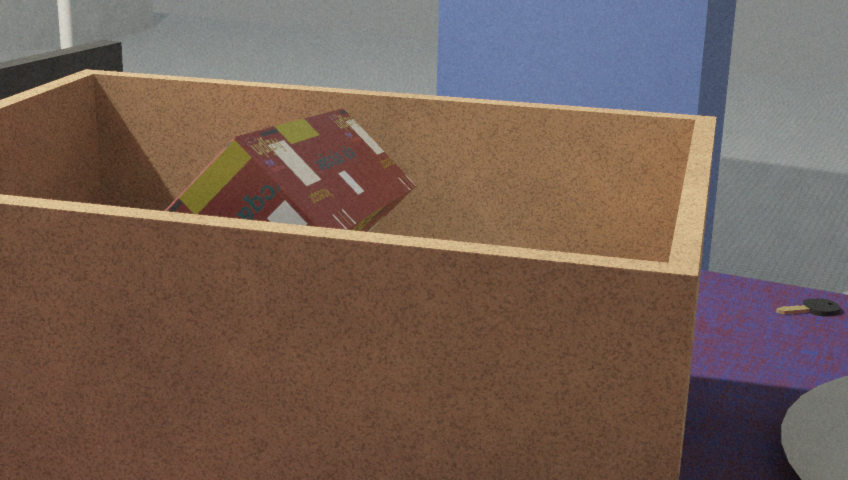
Weighing pixel 687,307 against the key at 812,308 for camera distance, the nearer is pixel 687,307.
Pixel 502,428 sits 46.8 cm from the camera.
The nearer to the camera, of pixel 702,148 and pixel 399,419, is pixel 399,419.
Pixel 613,123 sits 67.4 cm from the camera.
The photo places pixel 817,423 at a depth of 67.0 cm.
The camera is separated from pixel 606,97 by 221.8 cm.
Measured in 3D, the distance from pixel 613,123 to the key at 812,308 is 27.0 cm.
Straight-line distance, pixel 817,423 to pixel 606,97: 159.3 cm.
